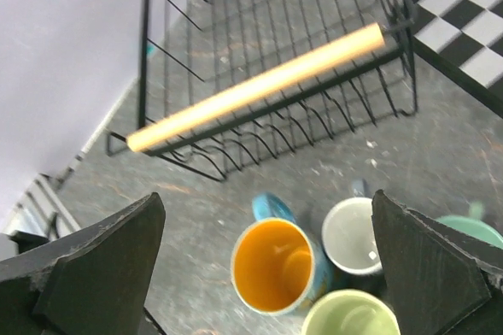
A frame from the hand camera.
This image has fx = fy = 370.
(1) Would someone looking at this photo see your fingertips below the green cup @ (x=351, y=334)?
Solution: no
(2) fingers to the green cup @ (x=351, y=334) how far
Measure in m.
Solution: 0.289
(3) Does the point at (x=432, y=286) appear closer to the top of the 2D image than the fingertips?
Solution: no
